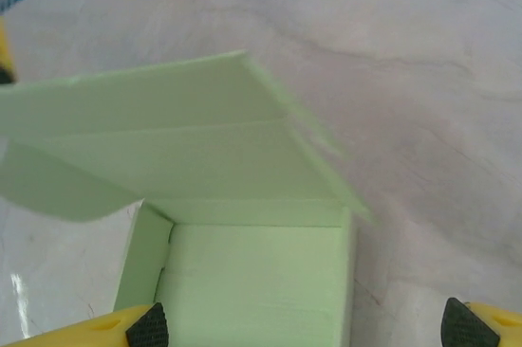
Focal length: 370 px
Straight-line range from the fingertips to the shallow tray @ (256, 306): 0.17 m.
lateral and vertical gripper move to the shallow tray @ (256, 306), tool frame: Left: 0.03 m, then down: 0.11 m.
